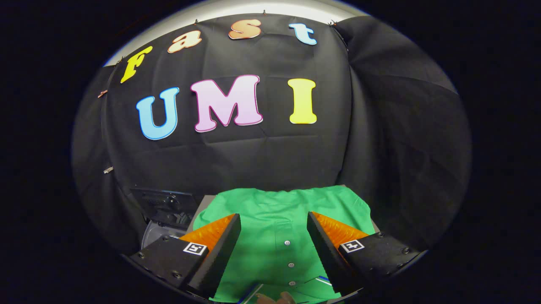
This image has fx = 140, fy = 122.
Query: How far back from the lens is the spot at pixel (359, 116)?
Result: 71.5 centimetres
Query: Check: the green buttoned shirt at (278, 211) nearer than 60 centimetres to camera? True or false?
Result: true
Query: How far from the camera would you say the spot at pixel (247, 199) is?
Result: 28.2 centimetres
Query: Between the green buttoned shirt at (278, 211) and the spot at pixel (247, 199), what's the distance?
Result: 7.5 centimetres
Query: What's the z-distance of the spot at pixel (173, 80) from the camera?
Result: 48.6 centimetres
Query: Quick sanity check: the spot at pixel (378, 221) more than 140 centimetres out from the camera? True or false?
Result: false
